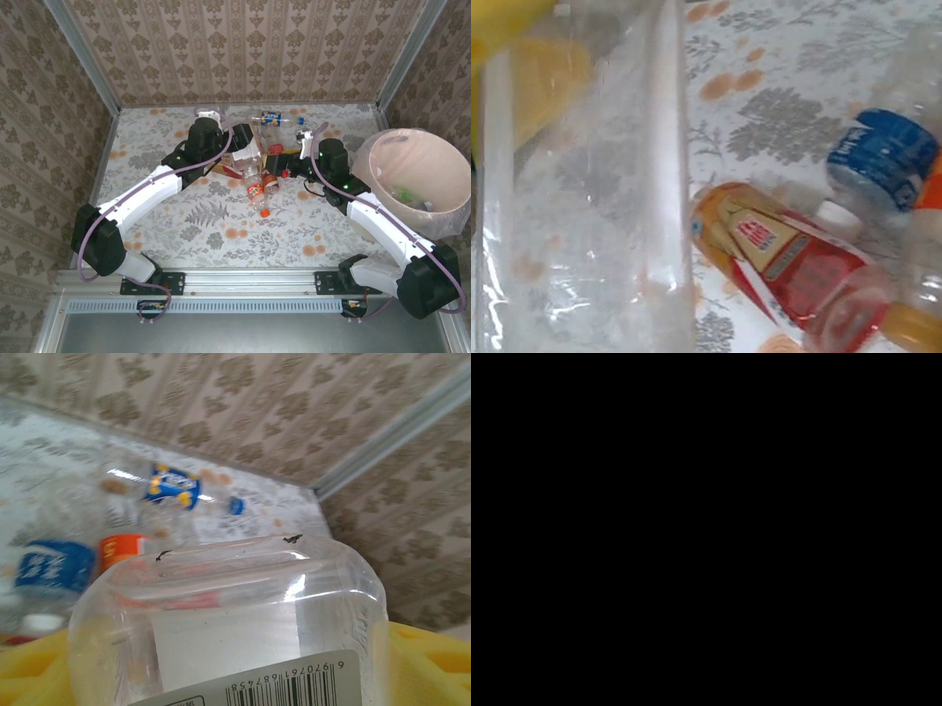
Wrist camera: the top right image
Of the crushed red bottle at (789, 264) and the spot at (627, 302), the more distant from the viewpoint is the crushed red bottle at (789, 264).
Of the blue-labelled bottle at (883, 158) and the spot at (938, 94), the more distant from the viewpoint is the spot at (938, 94).
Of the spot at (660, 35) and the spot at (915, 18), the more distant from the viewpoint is the spot at (915, 18).
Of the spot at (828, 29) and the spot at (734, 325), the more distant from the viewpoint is the spot at (828, 29).
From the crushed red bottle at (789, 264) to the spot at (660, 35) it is 8.2 inches.
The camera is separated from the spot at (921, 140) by 13.5 inches.
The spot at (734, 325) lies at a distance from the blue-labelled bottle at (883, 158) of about 6.3 inches.
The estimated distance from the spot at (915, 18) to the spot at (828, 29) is 3.4 inches.
